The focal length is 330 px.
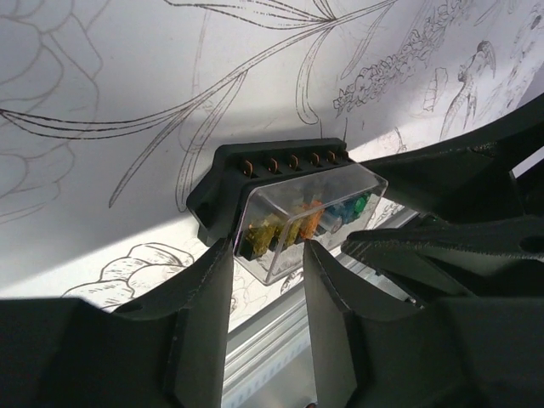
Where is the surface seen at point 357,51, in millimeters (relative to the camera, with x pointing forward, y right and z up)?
(174, 45, 81)

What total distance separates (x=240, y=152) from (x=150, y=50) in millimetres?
55

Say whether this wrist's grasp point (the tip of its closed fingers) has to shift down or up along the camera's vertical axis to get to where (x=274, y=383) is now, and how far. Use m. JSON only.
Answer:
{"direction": "down", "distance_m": 0.200}

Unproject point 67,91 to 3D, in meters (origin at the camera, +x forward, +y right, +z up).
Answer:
(0.094, -0.058, 0.032)

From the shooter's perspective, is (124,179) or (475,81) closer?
(124,179)

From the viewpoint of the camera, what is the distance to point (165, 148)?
0.13 meters

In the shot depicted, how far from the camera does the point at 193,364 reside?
74 mm

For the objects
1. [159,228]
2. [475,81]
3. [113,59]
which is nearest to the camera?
[113,59]

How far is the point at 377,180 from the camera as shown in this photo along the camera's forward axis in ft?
0.62

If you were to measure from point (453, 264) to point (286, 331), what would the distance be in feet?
0.72

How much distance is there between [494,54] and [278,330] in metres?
0.35

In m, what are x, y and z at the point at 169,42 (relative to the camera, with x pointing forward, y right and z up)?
(0.106, -0.033, 0.052)

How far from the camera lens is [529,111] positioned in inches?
6.90

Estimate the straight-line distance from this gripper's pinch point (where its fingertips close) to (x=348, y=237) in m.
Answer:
0.05

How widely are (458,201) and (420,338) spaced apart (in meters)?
0.20

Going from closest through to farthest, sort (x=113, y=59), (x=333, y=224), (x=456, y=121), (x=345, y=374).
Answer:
(x=345, y=374) < (x=113, y=59) < (x=333, y=224) < (x=456, y=121)

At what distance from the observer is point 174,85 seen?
11.5 cm

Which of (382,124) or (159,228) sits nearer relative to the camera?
(159,228)

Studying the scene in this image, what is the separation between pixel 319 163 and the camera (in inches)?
7.00

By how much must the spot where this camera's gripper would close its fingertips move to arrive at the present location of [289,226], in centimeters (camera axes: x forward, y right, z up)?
(-0.5, 1.4, 0.9)

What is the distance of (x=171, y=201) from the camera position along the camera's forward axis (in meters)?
0.14

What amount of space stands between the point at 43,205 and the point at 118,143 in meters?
0.03

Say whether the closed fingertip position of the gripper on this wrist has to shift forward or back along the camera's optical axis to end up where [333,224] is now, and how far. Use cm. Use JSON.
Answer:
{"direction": "forward", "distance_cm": 2.7}

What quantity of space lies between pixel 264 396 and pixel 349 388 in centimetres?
39.5

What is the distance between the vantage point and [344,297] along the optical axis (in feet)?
0.27

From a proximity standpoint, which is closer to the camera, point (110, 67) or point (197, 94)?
point (110, 67)

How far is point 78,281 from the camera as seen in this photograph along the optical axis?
13.2 cm
